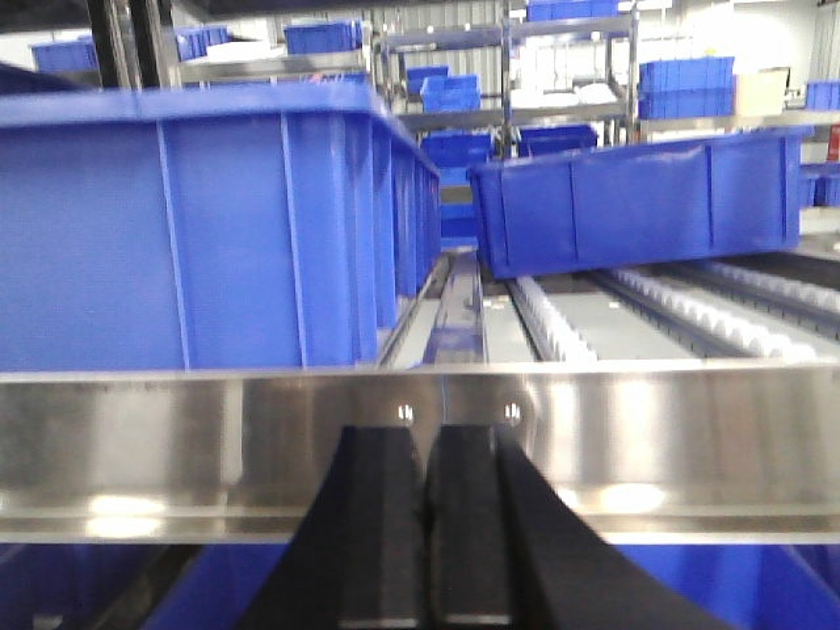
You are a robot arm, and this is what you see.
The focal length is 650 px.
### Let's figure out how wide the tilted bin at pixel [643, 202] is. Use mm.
178 mm

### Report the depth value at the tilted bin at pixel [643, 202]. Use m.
0.961 m

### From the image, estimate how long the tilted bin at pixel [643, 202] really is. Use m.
0.456 m

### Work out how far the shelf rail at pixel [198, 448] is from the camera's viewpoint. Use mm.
360 mm

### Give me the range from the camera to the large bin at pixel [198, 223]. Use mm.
353 mm

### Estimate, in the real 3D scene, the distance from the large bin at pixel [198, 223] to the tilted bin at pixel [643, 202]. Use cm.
76.3 cm

